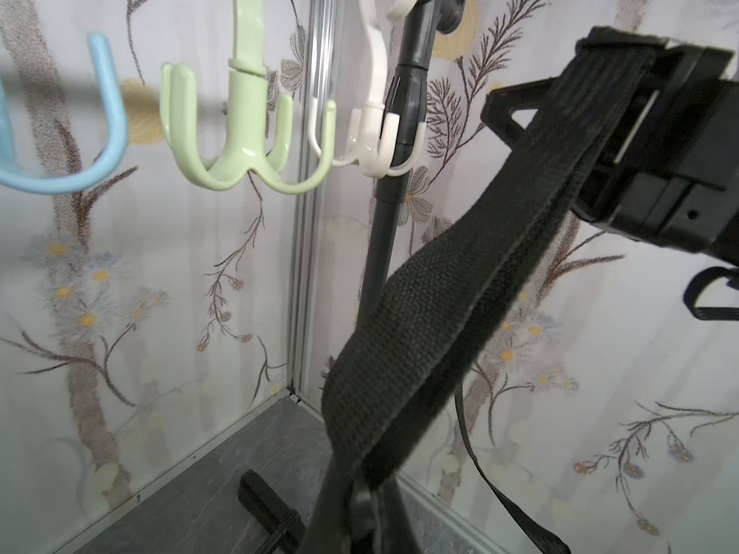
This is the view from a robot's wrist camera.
depth order the point at column 237, row 36 vs the point at column 461, row 163 - farther: the point at column 461, row 163
the point at column 489, row 66 vs the point at column 690, row 136 closest: the point at column 690, row 136
nearer to lens (the point at column 632, row 460 / the point at column 45, row 314): the point at column 45, row 314
estimated 3D distance, the point at column 690, row 136 to the point at column 461, row 163: 384 mm
depth to the point at column 170, row 288: 485 mm
